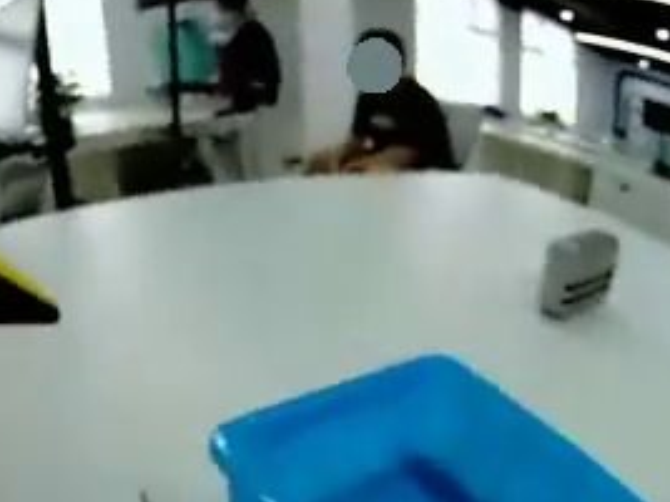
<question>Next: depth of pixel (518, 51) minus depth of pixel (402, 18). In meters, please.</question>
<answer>1.62</answer>
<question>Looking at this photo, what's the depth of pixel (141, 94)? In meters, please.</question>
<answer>3.97</answer>
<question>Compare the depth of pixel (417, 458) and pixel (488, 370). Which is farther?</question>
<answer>pixel (488, 370)</answer>
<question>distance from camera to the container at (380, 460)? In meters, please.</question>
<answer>0.23</answer>
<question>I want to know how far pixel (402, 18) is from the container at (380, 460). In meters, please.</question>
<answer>4.31</answer>
